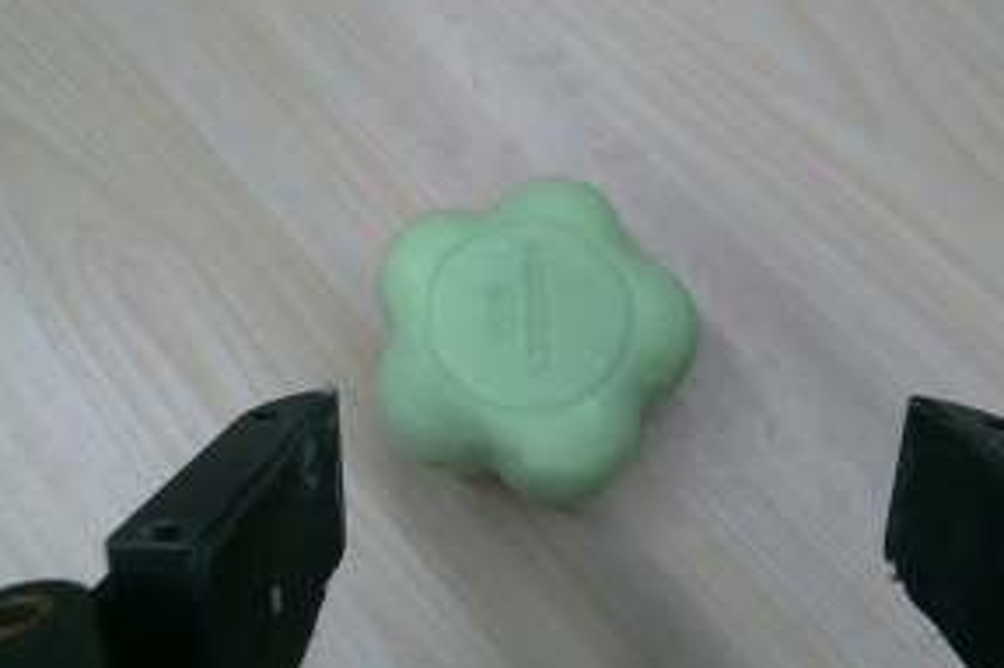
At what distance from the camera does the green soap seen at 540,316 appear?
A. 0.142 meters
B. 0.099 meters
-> A.
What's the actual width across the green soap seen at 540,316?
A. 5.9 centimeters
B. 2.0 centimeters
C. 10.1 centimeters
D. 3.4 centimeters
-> A.
